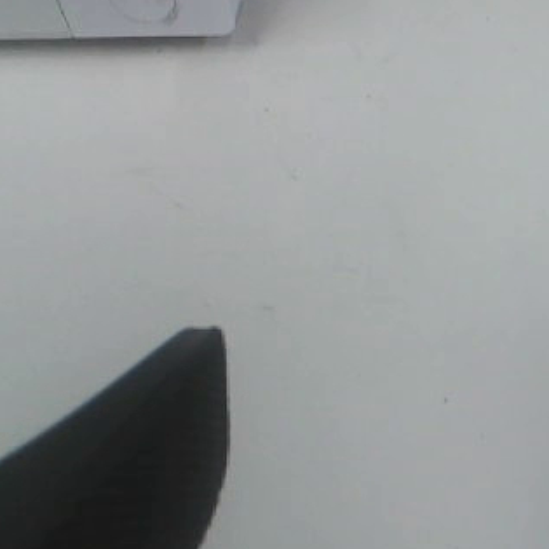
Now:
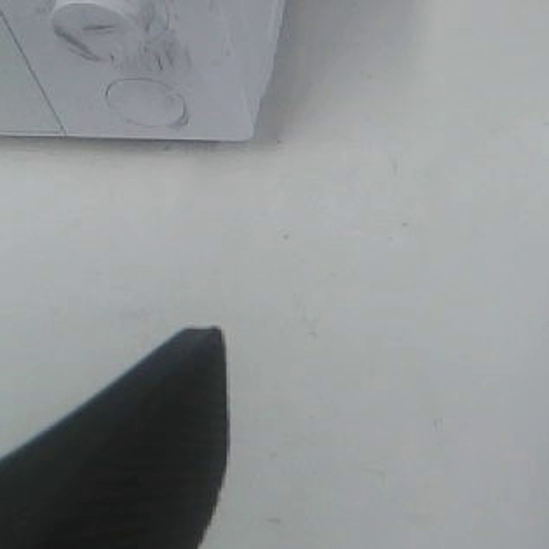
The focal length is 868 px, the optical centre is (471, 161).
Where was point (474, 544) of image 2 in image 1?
[439, 315]
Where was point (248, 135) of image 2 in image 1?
[230, 28]
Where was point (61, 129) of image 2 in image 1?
[68, 30]
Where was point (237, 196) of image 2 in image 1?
[223, 81]
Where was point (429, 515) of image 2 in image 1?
[400, 297]
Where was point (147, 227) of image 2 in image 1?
[146, 107]
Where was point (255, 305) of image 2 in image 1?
[243, 159]
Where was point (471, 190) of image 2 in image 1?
[426, 69]
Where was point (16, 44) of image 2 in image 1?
out of view
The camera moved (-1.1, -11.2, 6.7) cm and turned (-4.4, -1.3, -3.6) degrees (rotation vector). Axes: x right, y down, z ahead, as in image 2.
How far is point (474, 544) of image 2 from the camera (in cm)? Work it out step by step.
In image 1: (439, 315)
Lens distortion: small
With the camera's turn undone = (439, 315) rotated by (4.4, 1.3, 3.6) degrees = (452, 245)
Shift in y = 245 − 544 = -299 px
Pixels from centre = 245 − 161 = 84 px
Depth = (focal length × move down − pixels from centre × move ahead) / shift = (868 × (-11.2) − 84 × 6.7) / (-299) = (-9721.6 − 562.8) / (-299) = -10284.4 / (-299) = 34.4 cm
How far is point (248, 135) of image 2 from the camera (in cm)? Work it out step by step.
In image 1: (230, 28)
Lens distortion: small
With the camera's turn undone = (230, 28) rotated by (4.4, 1.3, 3.6) degrees = (259, -55)
Shift in y = -55 − 135 = -190 px
Pixels from centre = -55 − 161 = -216 px
Depth = (focal length × move down − pixels from centre × move ahead) / shift = (868 × (-11.2) − (-216) × 6.7) / (-190) = (-9721.6 − (-1447.2)) / (-190) = -8274.4 / (-190) = 43.5 cm
